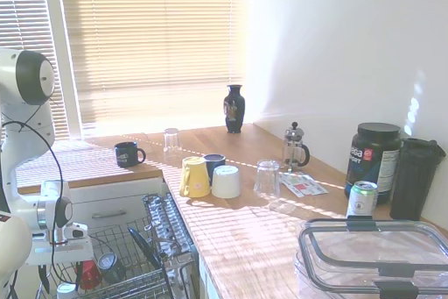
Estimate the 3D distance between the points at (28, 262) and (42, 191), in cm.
22.2
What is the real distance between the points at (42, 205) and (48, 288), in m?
0.308
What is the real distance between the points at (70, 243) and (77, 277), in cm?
11.5
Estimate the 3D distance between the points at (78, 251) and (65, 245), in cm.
4.3
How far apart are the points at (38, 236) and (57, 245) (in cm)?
6.5
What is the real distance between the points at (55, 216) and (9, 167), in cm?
16.9
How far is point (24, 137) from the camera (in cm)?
77.7
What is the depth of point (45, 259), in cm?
102.8
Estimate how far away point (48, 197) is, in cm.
91.8
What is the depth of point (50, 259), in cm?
103.0
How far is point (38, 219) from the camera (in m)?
0.897
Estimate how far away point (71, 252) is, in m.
1.040
